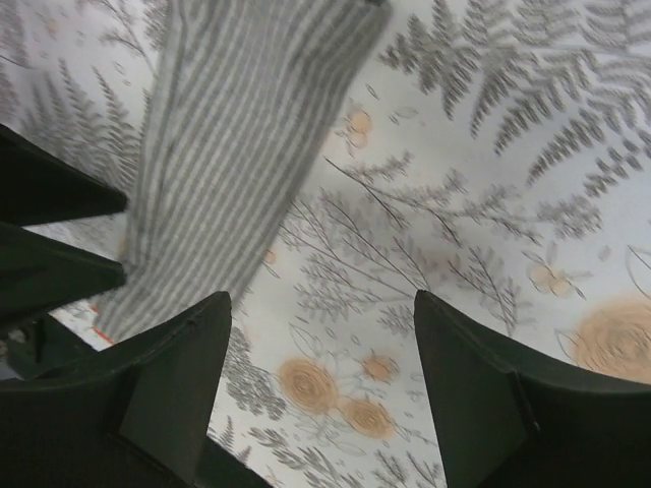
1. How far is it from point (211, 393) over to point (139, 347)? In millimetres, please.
41
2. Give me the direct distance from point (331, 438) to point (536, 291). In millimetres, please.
162
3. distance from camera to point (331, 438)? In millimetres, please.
260
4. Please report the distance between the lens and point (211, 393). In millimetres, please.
125
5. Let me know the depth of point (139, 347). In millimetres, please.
91
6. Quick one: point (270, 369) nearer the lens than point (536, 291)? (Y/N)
N.
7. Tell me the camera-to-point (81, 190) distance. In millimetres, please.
252
